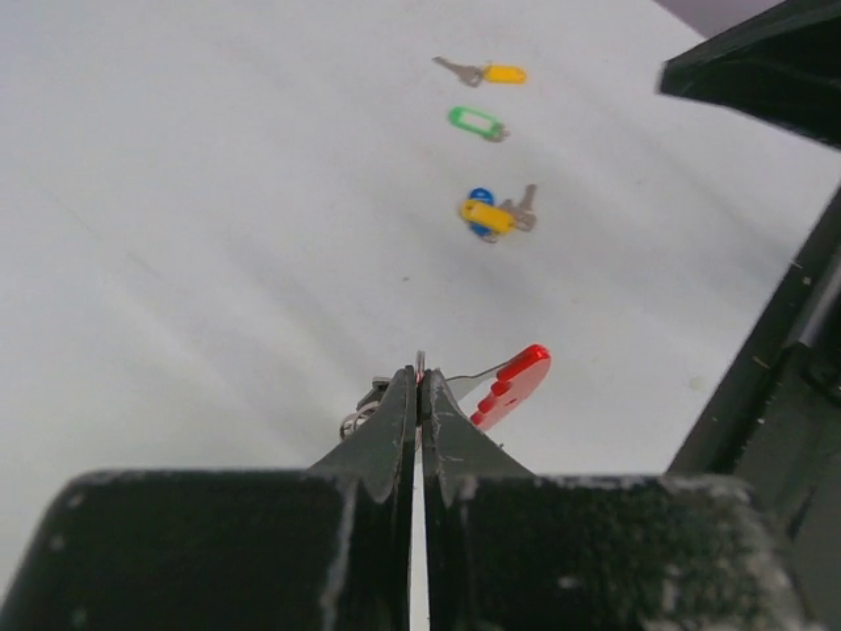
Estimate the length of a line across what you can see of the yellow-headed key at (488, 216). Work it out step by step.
True size ~ 4.8 cm
Opposite edges: (463, 206), (514, 227)
Apparent size = sqrt((514 - 463)**2 + (227 - 206)**2) = 55 px
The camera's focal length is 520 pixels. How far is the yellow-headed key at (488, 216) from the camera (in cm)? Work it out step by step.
Depth = focal length * true size / apparent size = 520 * 4.8 / 55 = 45.4 cm
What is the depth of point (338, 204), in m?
0.427
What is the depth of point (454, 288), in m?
0.417
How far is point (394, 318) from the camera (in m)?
0.396
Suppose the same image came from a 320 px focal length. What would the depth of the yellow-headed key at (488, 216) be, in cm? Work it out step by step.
Depth = focal length * true size / apparent size = 320 * 4.8 / 55 = 27.9 cm
